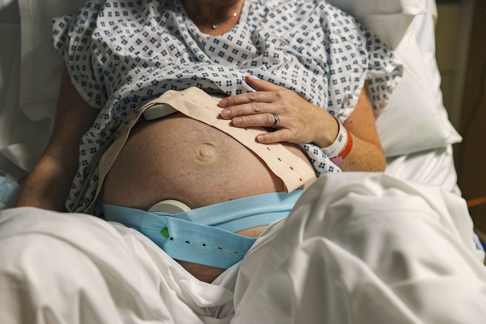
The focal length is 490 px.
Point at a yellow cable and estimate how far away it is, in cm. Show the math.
Pixel: (92, 172)
Edge pixels: (70, 212), (114, 131)
Span in pixels = sqrt((114 - 70)^2 + (212 - 131)^2) = 92 px
True span ≈ 16.9 cm
Depth = focal length * true span / span in pixels = 490 * 16.9 / 92 = 90.0 cm
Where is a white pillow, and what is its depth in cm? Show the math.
Pixel: (415, 105)
Edge pixels: (414, 151), (418, 16)
Span in pixels = sqrt((418 - 414)^2 + (151 - 16)^2) = 135 px
True span ≈ 30.5 cm
Depth = focal length * true span / span in pixels = 490 * 30.5 / 135 = 110.7 cm
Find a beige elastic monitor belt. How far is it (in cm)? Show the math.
Pixel: (213, 118)
Edge pixels: (127, 120), (312, 168)
Span in pixels = sqrt((312 - 127)^2 + (168 - 120)^2) = 191 px
True span ≈ 31.7 cm
Depth = focal length * true span / span in pixels = 490 * 31.7 / 191 = 81.3 cm
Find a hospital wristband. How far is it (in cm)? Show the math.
Pixel: (337, 142)
Edge pixels: (329, 158), (343, 126)
Span in pixels = sqrt((343 - 329)^2 + (158 - 126)^2) = 35 px
True span ≈ 6.4 cm
Depth = focal length * true span / span in pixels = 490 * 6.4 / 35 = 89.6 cm
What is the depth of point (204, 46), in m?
0.950
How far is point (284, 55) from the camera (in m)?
0.928
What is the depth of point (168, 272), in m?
0.699
